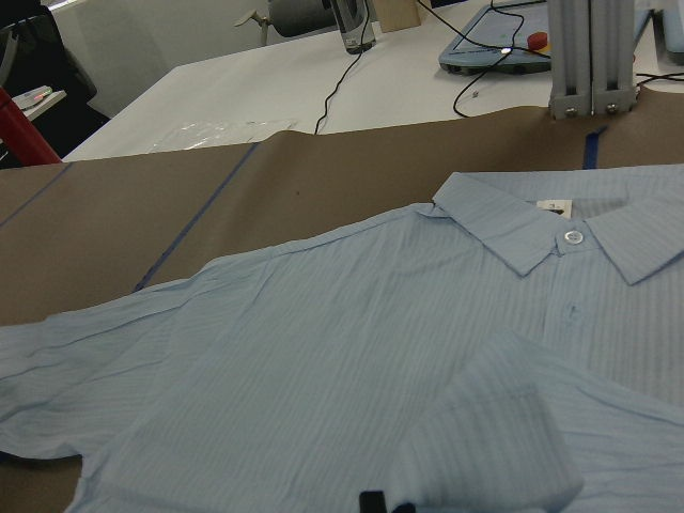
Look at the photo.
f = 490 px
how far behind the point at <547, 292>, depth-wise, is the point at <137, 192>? 33.9 centimeters.
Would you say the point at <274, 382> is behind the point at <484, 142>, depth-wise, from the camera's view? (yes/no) No.
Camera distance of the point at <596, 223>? 35.5 centimeters.
